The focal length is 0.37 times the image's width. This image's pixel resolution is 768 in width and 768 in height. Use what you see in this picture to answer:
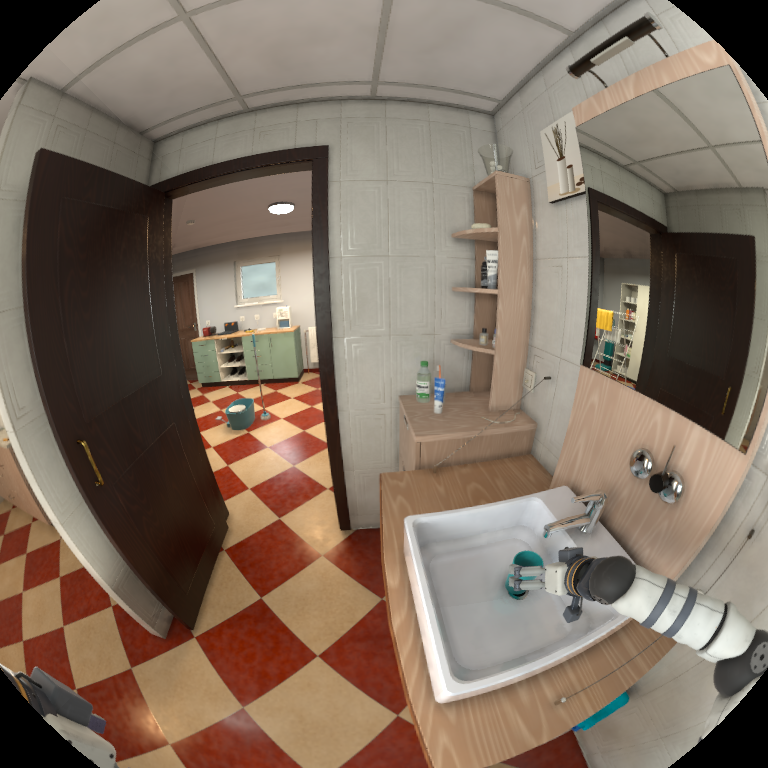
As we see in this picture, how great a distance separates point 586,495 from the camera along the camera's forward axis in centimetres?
48.8

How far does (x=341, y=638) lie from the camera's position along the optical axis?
95.2 cm

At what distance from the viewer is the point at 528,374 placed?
1103 millimetres

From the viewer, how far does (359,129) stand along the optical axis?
947 mm

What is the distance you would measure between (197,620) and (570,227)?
7.725 ft

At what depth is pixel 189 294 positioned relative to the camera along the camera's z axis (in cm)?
417.2

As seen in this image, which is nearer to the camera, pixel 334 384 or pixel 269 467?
pixel 334 384

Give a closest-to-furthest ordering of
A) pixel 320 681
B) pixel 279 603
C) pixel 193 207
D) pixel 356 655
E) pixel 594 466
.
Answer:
pixel 594 466, pixel 320 681, pixel 356 655, pixel 279 603, pixel 193 207

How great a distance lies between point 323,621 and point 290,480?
1.240 metres

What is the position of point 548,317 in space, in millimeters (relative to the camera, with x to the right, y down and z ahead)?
(621, -251, 946)

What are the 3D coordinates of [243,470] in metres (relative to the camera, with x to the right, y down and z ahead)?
(-1.216, 0.749, 2.213)

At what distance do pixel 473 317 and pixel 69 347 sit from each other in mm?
1632

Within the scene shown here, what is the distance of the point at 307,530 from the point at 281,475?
67.6 centimetres

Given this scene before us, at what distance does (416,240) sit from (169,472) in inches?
61.66

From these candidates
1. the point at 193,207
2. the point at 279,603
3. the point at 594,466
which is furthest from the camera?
the point at 193,207

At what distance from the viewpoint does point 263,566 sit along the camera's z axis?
4.353 ft

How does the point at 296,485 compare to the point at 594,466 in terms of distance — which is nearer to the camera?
the point at 594,466

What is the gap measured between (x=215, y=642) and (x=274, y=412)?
274.6 centimetres

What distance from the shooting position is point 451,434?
102.5 cm

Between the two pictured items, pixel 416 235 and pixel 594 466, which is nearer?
pixel 594 466

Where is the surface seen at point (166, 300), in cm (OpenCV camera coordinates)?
(-112.0, -43.0, 114.3)

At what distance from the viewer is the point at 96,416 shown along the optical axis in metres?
0.632

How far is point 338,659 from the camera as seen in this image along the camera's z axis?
33.18 inches
